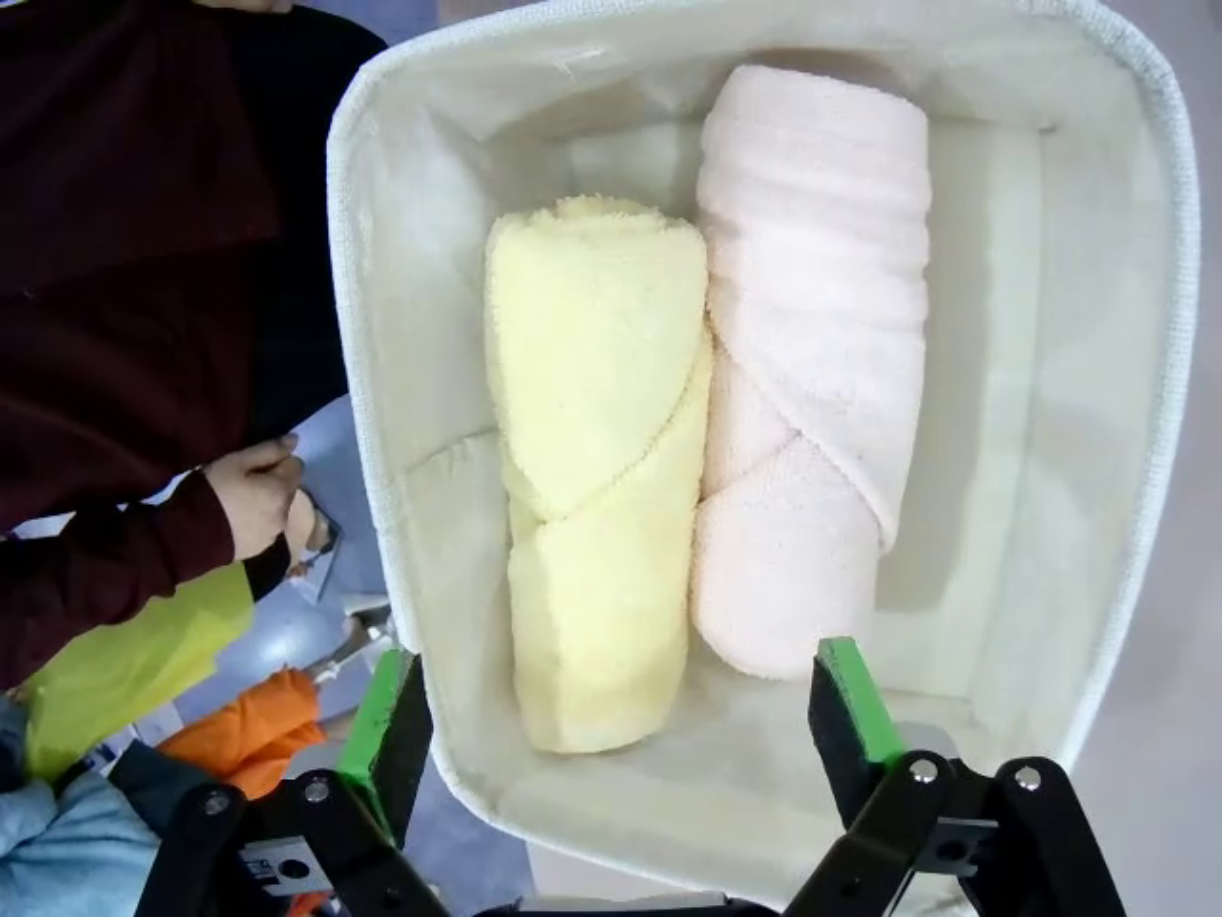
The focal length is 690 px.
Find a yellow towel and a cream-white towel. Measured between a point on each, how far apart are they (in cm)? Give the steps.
Yellow towel: at (594, 459), depth ≈ 21.8 cm
Cream-white towel: at (812, 365), depth ≈ 21.2 cm
Difference in the image plane ≈ 7.5 cm
Depth difference = 21.8 - 21.2 = 0.6 cm
Total distance = √(difference in the image plane² + depth difference²) = √(7.5² + 0.6²) = 7.5 cm
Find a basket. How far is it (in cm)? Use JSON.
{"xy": [373, 381], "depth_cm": 19.4}
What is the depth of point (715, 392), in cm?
22.8
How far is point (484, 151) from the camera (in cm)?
22.1
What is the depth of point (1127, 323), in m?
0.143
